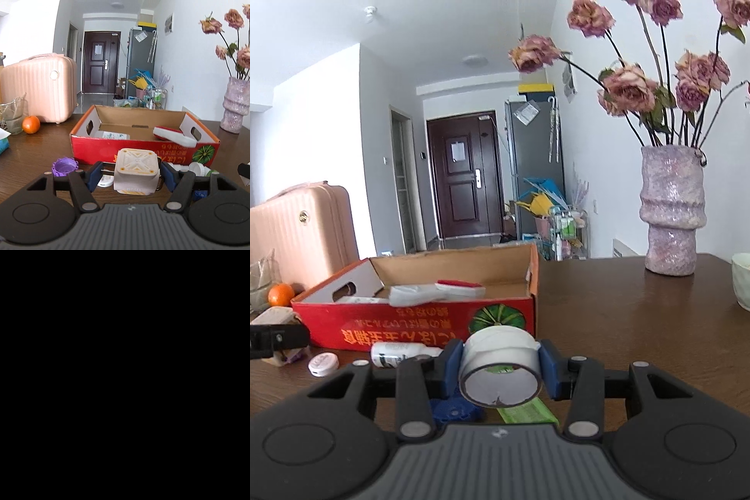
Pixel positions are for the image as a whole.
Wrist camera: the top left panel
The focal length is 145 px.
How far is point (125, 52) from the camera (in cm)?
426.4
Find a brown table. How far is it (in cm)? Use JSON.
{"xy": [42, 147], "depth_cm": 34.3}
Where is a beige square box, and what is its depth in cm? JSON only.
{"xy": [136, 171], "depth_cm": 12.4}
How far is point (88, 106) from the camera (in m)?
3.397
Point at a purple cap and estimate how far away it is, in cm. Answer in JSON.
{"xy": [64, 166], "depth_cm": 27.5}
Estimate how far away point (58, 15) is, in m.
1.847
